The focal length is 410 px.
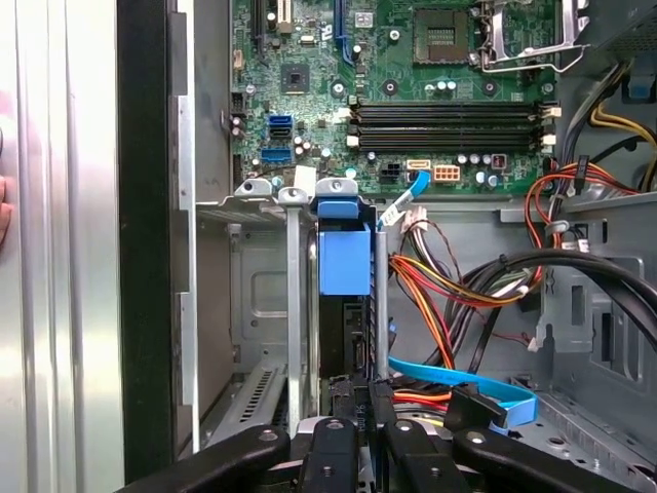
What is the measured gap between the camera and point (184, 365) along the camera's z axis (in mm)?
159

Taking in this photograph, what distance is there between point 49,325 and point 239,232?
0.173 m

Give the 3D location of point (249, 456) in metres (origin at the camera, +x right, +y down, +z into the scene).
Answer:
(-0.019, 0.048, 0.095)

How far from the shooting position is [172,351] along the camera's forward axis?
0.155m

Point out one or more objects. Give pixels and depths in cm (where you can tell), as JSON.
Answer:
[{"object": "flat blue cable", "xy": [461, 378]}, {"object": "disk", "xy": [344, 262], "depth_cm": 16.8}]

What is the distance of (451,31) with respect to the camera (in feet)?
0.999

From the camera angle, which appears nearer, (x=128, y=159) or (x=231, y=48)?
(x=128, y=159)

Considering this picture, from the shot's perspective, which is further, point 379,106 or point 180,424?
point 379,106

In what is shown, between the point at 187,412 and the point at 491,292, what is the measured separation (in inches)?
8.97

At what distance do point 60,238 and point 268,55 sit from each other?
0.222m

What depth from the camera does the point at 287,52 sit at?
0.306 meters

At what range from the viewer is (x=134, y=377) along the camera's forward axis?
15.3 centimetres

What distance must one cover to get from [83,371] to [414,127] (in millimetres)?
326

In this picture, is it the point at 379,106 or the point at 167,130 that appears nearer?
the point at 167,130

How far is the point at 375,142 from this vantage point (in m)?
0.301

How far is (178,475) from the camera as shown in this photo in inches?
3.43

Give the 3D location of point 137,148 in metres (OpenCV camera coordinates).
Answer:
(-0.072, -0.039, 0.152)

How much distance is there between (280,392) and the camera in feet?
0.855
